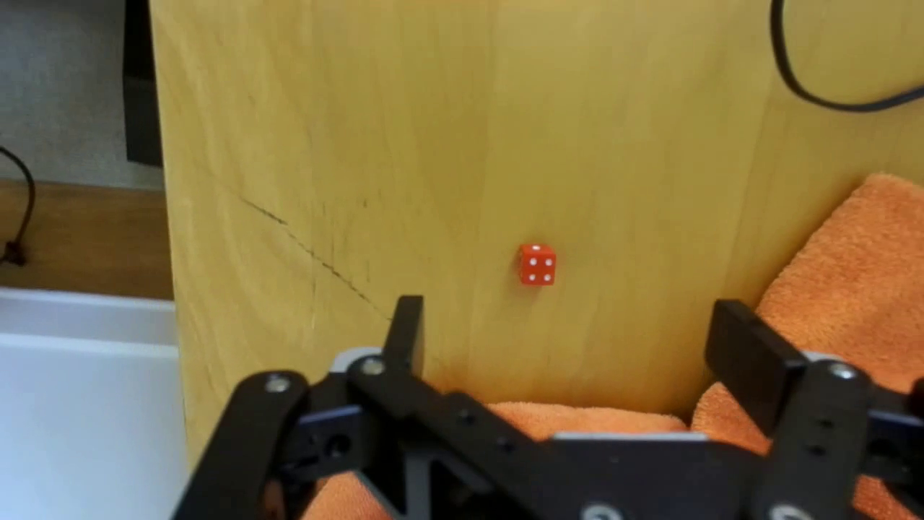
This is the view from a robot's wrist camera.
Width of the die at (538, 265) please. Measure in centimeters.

1.8 cm

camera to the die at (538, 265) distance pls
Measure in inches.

9.9 in

